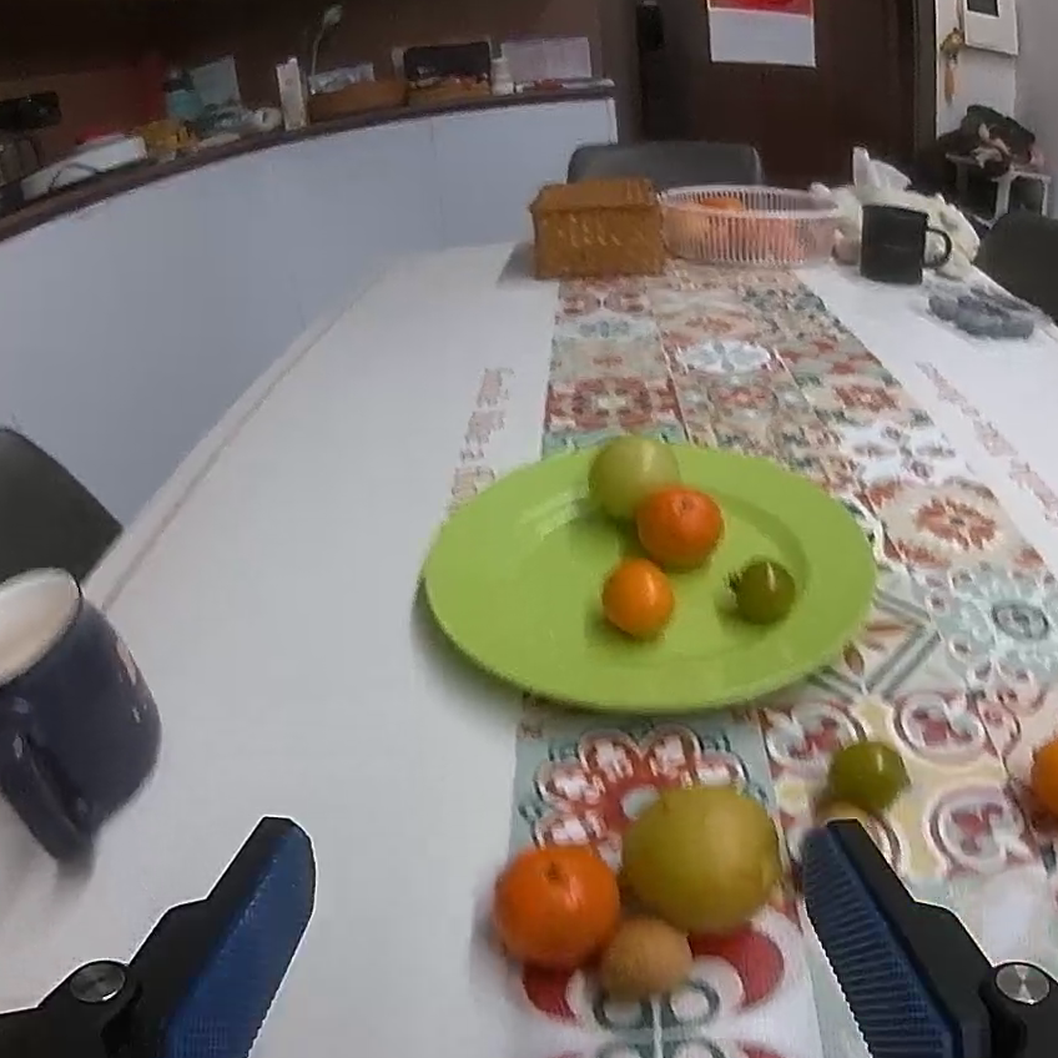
(1) After rotating the picture half a turn, is the green fruit at (703, 857) on the left or right of the dark blue mug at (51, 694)?
Solution: left
(2) In a mirrored copy of this image, which would be further left, the green fruit at (703, 857) or the dark blue mug?
Solution: the green fruit
